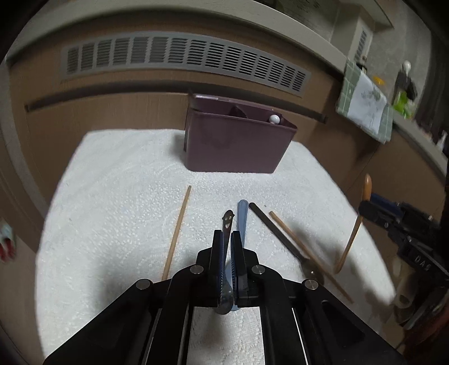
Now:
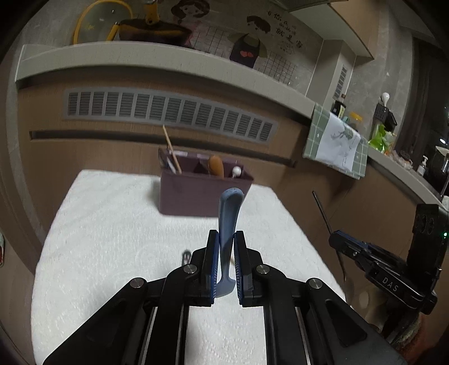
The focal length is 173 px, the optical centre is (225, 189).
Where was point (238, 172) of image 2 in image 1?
[277, 120]
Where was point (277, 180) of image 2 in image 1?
[307, 135]
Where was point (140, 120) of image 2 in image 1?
[157, 65]
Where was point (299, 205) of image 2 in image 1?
[326, 165]
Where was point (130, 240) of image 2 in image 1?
[154, 205]
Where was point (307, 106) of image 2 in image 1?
[340, 60]
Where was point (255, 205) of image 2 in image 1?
[291, 160]
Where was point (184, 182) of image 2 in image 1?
[221, 127]
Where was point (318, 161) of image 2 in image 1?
[349, 118]
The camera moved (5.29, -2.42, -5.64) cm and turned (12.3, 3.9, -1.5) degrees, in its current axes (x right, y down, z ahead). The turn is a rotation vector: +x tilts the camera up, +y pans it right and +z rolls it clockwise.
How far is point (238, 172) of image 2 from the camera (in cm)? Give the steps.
In image 1: (277, 120)
Lens distortion: too large to triangulate
Estimated depth ≈ 39.6 cm
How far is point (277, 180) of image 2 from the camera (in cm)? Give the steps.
In image 1: (307, 135)
Lens distortion: too large to triangulate
Estimated depth ≈ 60.1 cm
